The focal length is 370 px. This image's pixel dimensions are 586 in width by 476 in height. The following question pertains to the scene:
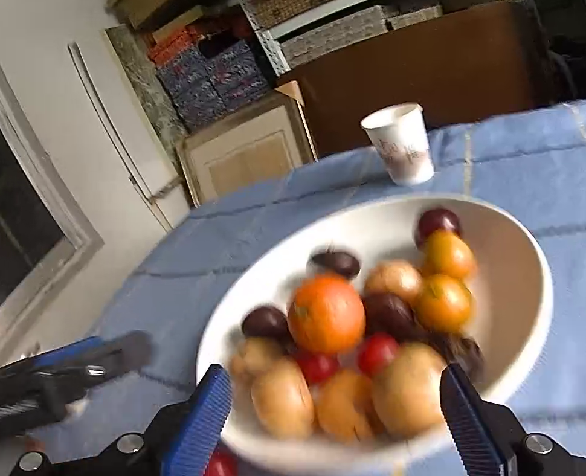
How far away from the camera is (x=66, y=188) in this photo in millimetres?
1281

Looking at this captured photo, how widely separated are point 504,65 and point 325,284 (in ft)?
3.68

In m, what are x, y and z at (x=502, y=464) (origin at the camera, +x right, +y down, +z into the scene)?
(0.043, 0.048, 0.059)

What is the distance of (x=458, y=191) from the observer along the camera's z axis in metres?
0.37

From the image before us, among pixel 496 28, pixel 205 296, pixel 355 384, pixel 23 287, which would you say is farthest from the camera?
pixel 23 287

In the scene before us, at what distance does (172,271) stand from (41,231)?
3.610ft

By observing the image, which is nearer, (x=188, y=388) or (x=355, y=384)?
(x=355, y=384)

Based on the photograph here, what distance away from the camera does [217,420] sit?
0.10m

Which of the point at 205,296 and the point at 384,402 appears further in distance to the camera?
the point at 205,296

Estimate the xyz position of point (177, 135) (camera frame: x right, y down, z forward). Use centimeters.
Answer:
(-56.7, -50.4, 171.8)

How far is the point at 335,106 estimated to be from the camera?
1.28m

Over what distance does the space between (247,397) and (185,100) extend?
1681 mm

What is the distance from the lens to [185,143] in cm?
163.4

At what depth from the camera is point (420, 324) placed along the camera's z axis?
209 mm

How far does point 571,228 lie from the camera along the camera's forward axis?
0.24 metres

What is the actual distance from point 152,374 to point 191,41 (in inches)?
61.89

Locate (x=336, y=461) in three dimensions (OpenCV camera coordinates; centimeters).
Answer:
(1.8, 10.6, 15.4)

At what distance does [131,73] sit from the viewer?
4.933 ft

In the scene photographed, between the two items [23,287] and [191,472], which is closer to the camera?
[191,472]

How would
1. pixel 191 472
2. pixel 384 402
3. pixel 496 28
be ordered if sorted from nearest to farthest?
pixel 191 472 < pixel 384 402 < pixel 496 28

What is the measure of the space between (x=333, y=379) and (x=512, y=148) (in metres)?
0.36

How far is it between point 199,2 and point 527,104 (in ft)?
4.81

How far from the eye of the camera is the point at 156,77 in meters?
1.61
